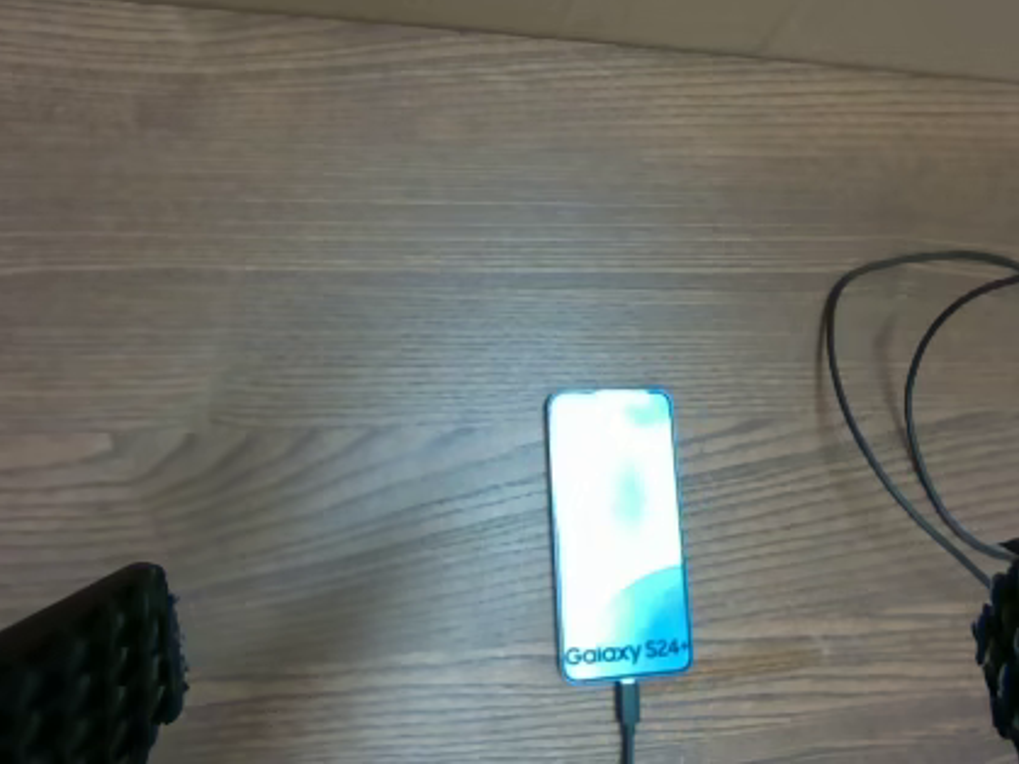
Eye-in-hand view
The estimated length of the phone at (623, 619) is 0.158 m.
